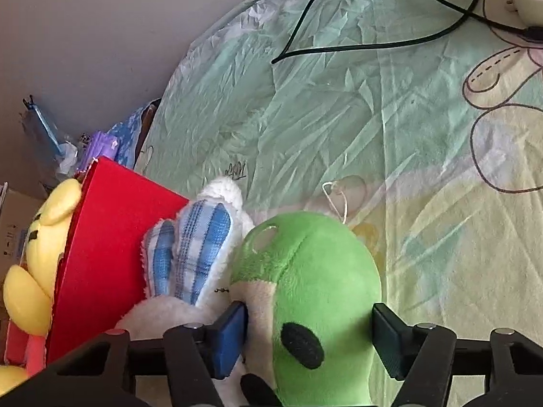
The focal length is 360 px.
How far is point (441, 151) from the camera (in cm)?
19.4
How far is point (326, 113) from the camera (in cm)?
26.7
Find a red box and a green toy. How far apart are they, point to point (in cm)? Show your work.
Red box: at (114, 256), depth ≈ 19.6 cm
Green toy: at (311, 275), depth ≈ 11.5 cm
Gap across the image ≈ 12.1 cm
Depth gap = 19.6 − 11.5 = 8.1 cm
Straight-line distance = √(gap across the image² + depth gap²) = √(12.1² + 8.1²) = 14.6 cm
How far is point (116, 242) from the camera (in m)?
0.199
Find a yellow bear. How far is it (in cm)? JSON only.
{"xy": [40, 256], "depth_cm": 16.6}
